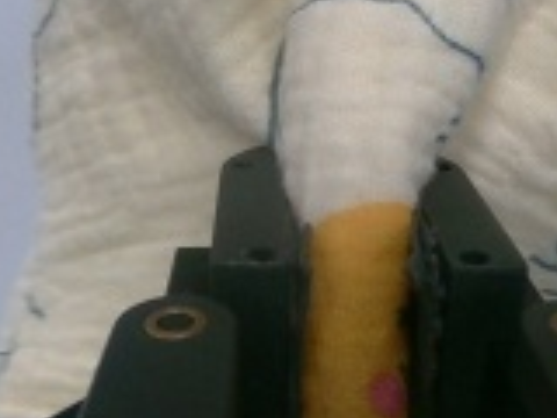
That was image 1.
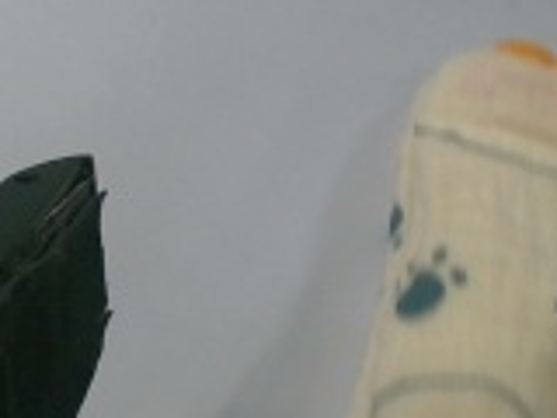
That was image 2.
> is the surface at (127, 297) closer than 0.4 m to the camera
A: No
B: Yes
B
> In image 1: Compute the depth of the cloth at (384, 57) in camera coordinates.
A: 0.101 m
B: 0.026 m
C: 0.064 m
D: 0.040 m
A
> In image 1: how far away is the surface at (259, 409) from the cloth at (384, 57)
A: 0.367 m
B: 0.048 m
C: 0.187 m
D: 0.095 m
B
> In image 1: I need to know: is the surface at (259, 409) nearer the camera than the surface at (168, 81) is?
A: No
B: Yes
B
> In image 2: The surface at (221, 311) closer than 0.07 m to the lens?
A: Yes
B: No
B
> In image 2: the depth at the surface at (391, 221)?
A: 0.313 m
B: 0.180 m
B
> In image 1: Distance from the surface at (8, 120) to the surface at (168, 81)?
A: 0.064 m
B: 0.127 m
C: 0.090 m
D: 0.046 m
C
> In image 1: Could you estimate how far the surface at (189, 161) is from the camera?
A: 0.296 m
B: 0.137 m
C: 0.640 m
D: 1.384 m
B
